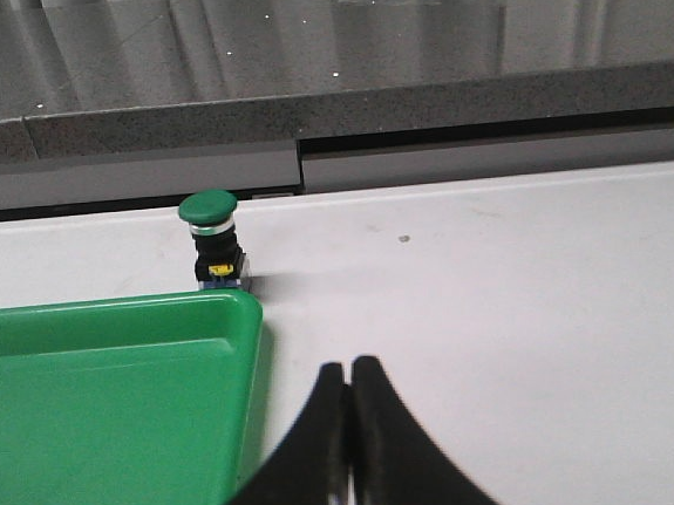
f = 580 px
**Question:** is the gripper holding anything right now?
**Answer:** no, it doesn't look like it's holding anything.

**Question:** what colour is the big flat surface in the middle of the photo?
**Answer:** white, with a few small marks

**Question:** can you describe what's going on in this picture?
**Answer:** a black gripper points in from the bottom over a white surface, with a green tray at the lower left. just behind the tray stands a small black part with a round green cap. across the back there's a speckled grey stone-like slab with pale panels under it.

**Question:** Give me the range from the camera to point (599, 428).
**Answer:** 29.7 cm.

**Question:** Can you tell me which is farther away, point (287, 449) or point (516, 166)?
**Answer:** Point (516, 166).

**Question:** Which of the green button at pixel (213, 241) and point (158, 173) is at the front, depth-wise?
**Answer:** The green button at pixel (213, 241).

